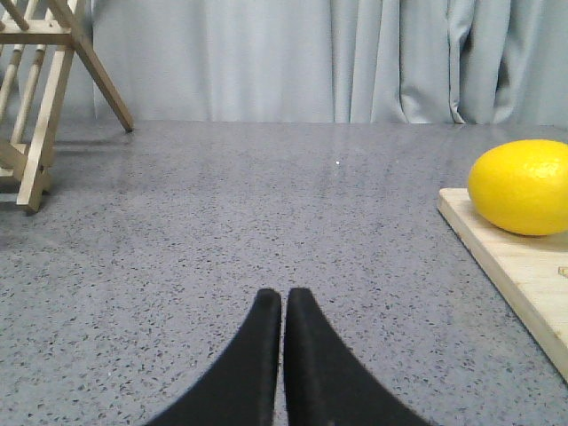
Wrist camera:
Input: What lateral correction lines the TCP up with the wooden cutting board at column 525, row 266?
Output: Right 15.1 cm
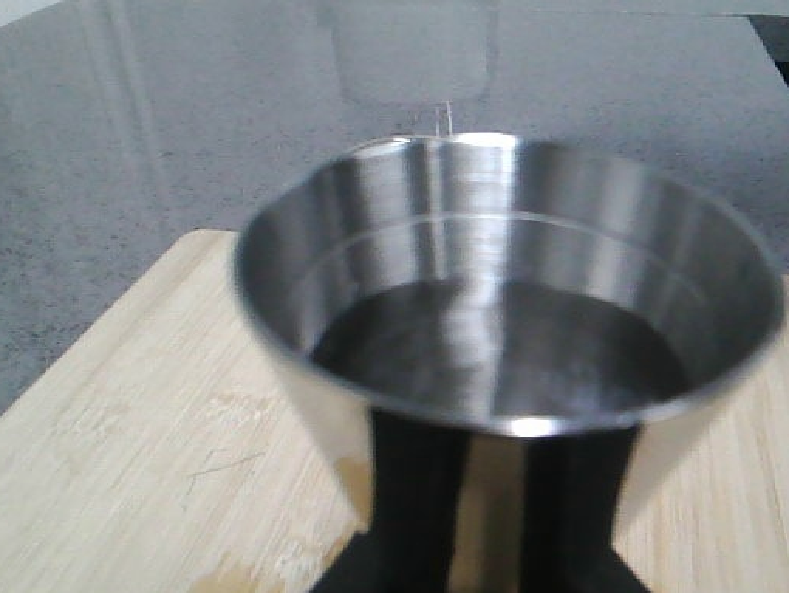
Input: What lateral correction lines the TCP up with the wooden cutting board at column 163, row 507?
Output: Left 7.9 cm
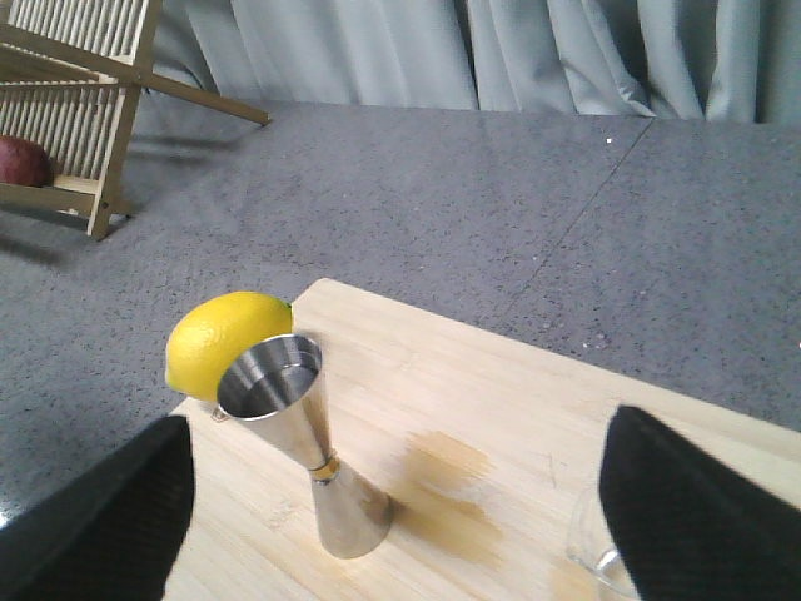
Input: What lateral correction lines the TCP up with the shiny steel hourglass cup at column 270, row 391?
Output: Left 5.7 cm
